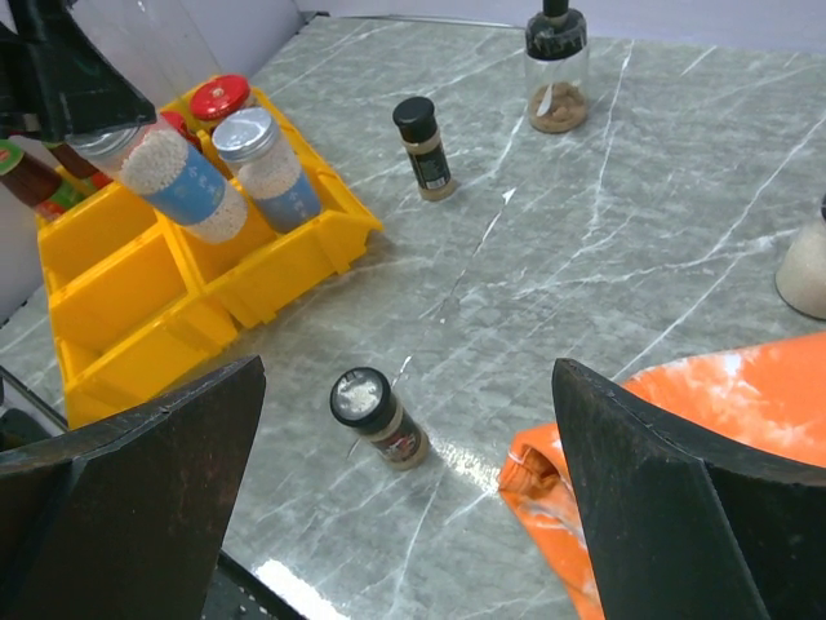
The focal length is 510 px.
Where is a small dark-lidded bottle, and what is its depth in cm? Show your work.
Position in the image: (376, 416)
Edges: (362, 437), (398, 401)
Size in pixels = √((398 − 362)² + (437 − 401)²) = 51 px
True size ≈ 3.4 cm
Distance = focal length × true size / size in pixels = 510 × 3.4 / 51 = 34.0 cm
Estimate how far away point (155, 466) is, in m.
0.092
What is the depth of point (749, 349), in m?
0.345
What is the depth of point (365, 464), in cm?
40.9
